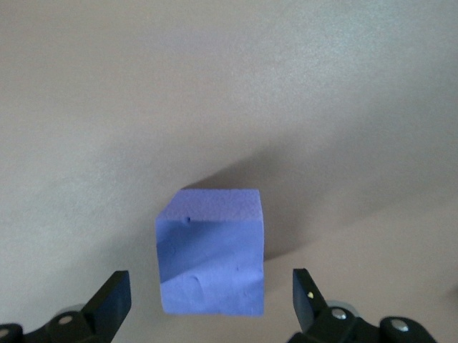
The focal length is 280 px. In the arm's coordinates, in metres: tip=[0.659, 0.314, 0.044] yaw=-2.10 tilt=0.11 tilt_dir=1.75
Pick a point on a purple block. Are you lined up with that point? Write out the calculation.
Purple block: pixel (209, 229)
Going straight down, the gripper lands at: (212, 273)
Error right in the picture: about 0.001 m
Error up in the picture: about 0.033 m
Picture right, in the arm's axes = (cos(yaw), sin(yaw)) = (cos(-2.10), sin(-2.10)) = (-0.505, -0.863)
Picture up, in the arm's axes = (-sin(yaw), cos(yaw)) = (0.863, -0.505)
Move = error right * picture right + error up * picture up = 0.001 * (-0.505, -0.863) + 0.033 * (0.863, -0.505) = (0.028, -0.018) m
Goal = tip + move = (0.659, 0.314) + (0.028, -0.018) = (0.687, 0.296) m
Distance to move = sqrt(0.028^2 + (-0.018)^2) = 0.033 m
Lined up (within 0.02 m)? 0.033 >= 0.02, so no
